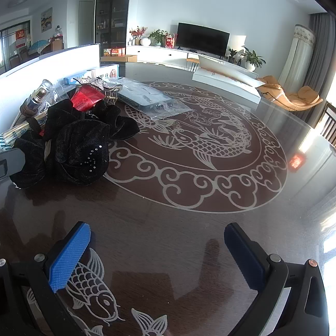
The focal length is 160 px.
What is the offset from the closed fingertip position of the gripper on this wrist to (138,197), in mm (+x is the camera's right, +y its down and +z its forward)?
(-17, -19, 11)

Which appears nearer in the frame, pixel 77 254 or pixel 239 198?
pixel 77 254

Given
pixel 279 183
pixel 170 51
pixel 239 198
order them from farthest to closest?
pixel 170 51
pixel 279 183
pixel 239 198

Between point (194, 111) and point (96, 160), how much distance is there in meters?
0.200

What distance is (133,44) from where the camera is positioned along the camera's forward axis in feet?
7.815

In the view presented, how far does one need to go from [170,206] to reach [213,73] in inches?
18.76

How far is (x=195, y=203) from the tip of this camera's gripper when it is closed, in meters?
0.039

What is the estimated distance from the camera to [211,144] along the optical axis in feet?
0.671

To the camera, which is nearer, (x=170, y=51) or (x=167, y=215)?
(x=167, y=215)

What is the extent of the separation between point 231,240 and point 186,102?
0.260 metres

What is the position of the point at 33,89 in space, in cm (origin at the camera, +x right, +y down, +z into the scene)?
(-25.0, -15.6, 19.3)

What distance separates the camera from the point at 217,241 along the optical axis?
0.118m

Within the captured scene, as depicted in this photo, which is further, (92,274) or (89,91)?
(89,91)

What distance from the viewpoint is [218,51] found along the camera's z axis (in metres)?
2.155

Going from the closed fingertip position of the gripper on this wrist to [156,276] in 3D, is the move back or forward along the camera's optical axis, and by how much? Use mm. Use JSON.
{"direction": "back", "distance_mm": 32}

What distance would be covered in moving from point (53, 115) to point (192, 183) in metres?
0.152

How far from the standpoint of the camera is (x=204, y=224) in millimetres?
128

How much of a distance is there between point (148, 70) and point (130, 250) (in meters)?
0.506

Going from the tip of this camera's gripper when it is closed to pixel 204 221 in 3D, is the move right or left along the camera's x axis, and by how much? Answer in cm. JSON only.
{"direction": "right", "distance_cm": 4.1}

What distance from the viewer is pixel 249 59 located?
1983mm

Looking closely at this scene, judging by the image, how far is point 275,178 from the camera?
182 millimetres

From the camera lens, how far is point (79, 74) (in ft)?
0.824

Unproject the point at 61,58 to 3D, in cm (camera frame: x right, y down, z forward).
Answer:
(-21.5, -23.6, 21.8)

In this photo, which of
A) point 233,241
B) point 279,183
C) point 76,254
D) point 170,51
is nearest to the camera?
point 76,254

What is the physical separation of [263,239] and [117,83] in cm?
36.2

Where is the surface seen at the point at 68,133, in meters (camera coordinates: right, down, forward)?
(-0.079, -0.029, 0.107)

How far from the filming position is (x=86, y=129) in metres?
0.114
